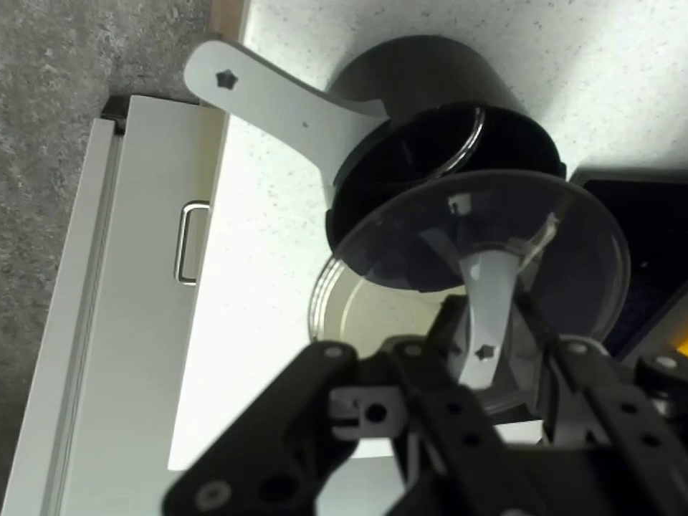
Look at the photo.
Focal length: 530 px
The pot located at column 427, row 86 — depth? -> I'd estimate 21.6 centimetres.
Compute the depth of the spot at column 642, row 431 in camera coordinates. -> Looks like 8.7 centimetres.
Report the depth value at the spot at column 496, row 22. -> 26.9 centimetres, roughly.
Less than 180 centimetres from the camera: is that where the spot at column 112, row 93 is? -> yes
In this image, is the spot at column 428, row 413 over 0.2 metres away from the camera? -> no
